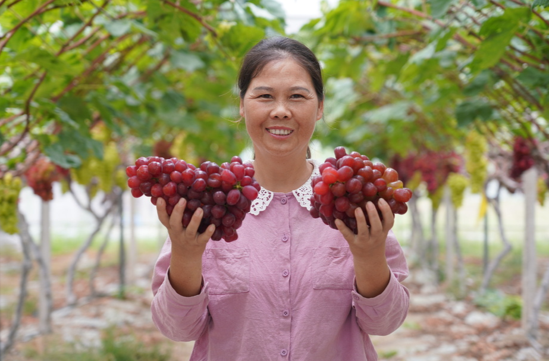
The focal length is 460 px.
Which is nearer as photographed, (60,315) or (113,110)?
(113,110)

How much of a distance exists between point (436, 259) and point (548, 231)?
5546 millimetres

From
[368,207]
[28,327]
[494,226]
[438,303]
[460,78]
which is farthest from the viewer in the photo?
[494,226]

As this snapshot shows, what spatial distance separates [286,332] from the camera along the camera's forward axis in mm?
1360

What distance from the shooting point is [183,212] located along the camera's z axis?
3.45 ft

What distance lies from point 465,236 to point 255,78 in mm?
13543

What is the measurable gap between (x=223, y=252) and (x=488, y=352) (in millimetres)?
3864

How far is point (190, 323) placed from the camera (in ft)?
4.26

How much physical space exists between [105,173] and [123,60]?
189 cm

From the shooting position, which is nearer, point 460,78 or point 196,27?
point 196,27

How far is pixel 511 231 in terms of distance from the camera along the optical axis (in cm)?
1541

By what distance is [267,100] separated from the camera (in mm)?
1311

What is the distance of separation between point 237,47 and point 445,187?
206 inches

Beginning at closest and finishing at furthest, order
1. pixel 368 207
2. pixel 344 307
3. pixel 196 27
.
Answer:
pixel 368 207 → pixel 344 307 → pixel 196 27

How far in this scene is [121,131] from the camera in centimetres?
295

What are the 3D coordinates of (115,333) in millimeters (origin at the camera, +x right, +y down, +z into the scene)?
(-1680, 1617, 4898)

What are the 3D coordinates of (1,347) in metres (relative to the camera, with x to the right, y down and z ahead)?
(-2.07, 1.27, 3.52)

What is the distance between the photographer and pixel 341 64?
347 centimetres

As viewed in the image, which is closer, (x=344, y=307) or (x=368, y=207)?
(x=368, y=207)

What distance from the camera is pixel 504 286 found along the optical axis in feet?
23.4

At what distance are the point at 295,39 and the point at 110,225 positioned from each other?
5.95 meters

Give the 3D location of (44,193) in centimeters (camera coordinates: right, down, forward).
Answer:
(-158, 9, 321)

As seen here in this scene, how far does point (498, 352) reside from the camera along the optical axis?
4250mm
